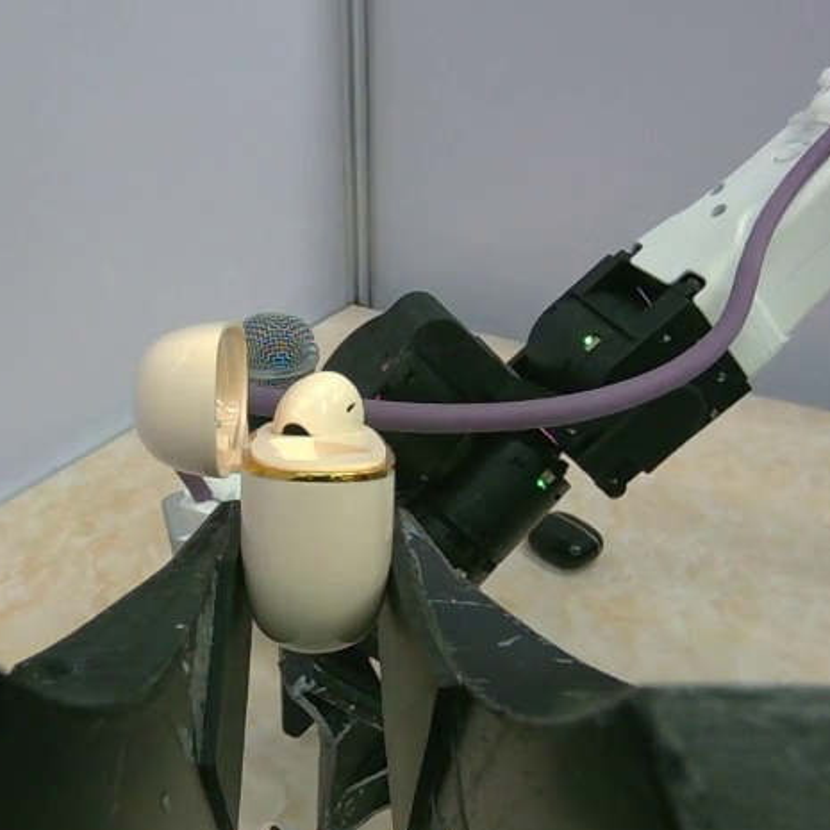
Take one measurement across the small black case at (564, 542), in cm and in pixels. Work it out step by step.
Actual span ≈ 4.5 cm
Edge pixels: (548, 565), (582, 519)
Apparent span = √((582 - 548)² + (565 - 519)²) = 57 px
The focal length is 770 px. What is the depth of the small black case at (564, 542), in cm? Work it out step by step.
Depth = focal length × actual span / apparent span = 770 × 4.5 / 57 = 60.8 cm
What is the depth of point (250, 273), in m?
0.933
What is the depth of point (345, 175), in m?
1.031
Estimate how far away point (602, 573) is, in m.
0.577
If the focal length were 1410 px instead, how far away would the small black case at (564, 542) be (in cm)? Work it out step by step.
Depth = focal length × actual span / apparent span = 1410 × 4.5 / 57 = 111.3 cm
